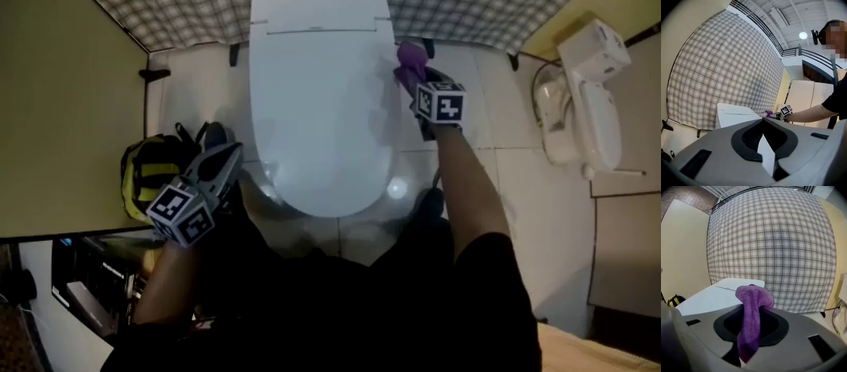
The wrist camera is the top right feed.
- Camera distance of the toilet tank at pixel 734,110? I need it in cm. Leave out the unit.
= 48.8
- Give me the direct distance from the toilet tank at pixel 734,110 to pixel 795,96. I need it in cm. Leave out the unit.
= 214.5
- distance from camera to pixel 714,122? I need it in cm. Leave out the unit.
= 60.4
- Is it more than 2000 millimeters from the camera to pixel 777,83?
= No
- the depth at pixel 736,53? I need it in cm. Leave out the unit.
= 62.1
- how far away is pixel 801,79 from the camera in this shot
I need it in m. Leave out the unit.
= 2.524
